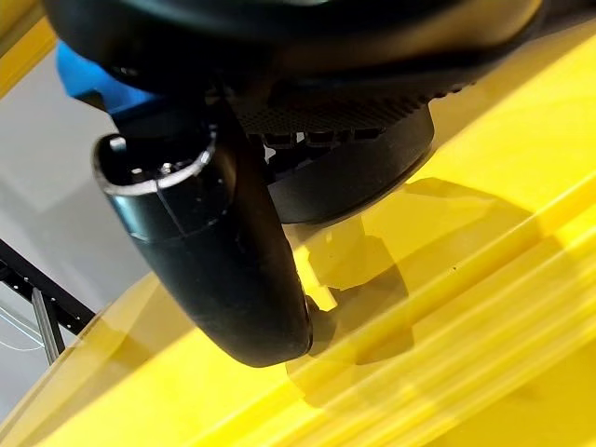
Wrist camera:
### which of the spot at [219, 164] and the spot at [351, 209] does the camera see from farther away
The spot at [351, 209] is more distant.

### Judging by depth only, is the spot at [341, 98] nearer to the viewer than the spot at [482, 196]?
Yes

### The spot at [482, 196] and the spot at [230, 332]: distance? Roughly is fine.
They're about 0.10 m apart.

### nearer the camera? the spot at [230, 332] or the spot at [356, 338]
The nearer one is the spot at [230, 332].

### Range to the spot at [263, 187]? Roughly is fine.
About 0.06 m from the camera.

### Any idea how far the spot at [263, 187] is from the spot at [351, 209]? Roughly is fine.
The distance is about 0.09 m.

